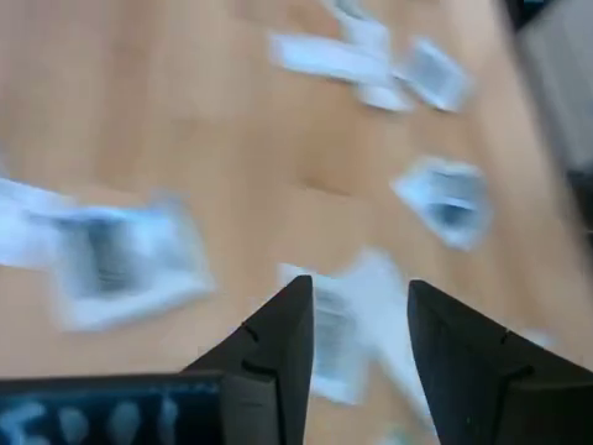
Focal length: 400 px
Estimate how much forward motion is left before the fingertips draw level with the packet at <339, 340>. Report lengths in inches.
around 2.8 in
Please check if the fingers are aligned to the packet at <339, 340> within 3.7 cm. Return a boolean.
false
